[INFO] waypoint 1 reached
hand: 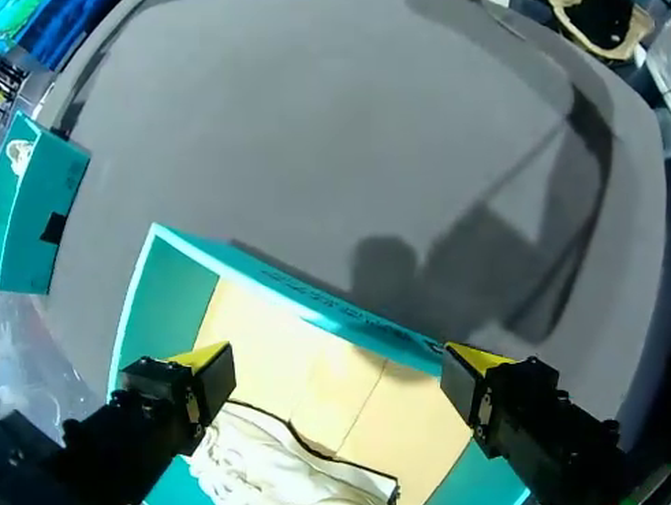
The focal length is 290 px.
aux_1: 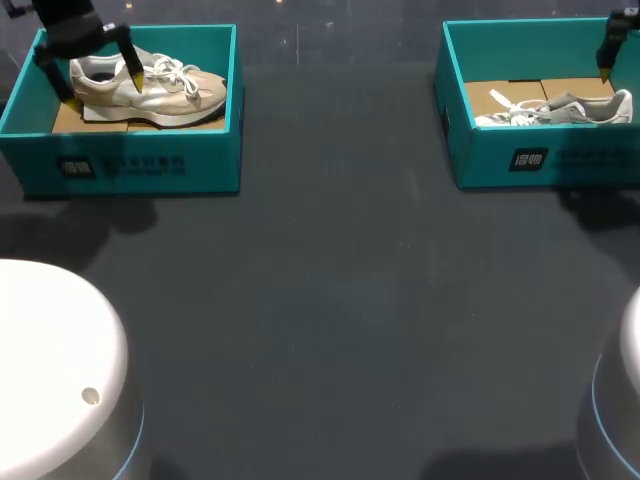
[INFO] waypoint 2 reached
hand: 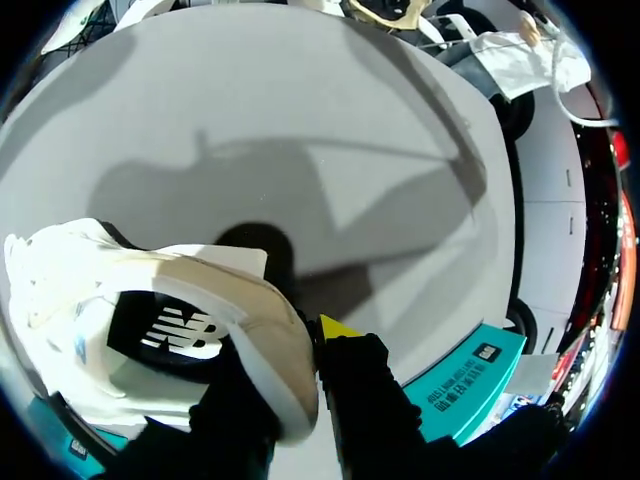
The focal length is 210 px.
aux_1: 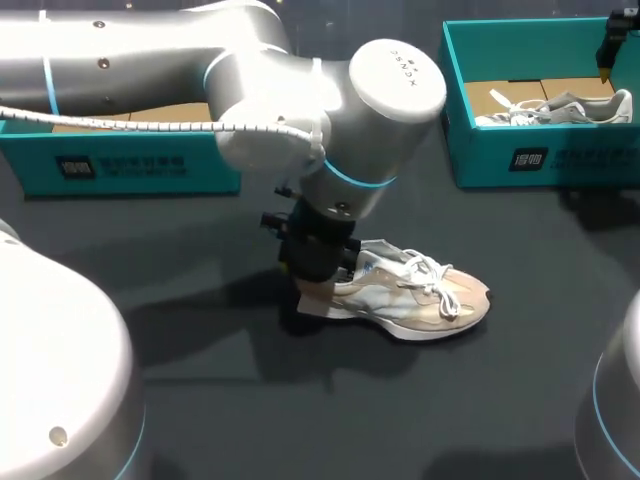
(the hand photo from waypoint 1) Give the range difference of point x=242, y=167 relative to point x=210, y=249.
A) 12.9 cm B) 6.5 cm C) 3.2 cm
A) 12.9 cm

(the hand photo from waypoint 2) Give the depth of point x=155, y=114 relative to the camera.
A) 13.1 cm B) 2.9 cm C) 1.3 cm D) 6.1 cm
A) 13.1 cm

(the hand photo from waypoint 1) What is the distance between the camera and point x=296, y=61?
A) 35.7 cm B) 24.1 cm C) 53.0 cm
A) 35.7 cm

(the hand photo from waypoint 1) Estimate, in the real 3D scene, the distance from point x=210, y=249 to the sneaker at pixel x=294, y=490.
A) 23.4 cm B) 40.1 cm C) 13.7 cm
A) 23.4 cm

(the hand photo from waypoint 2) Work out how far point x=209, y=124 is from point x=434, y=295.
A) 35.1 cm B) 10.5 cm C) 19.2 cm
A) 35.1 cm

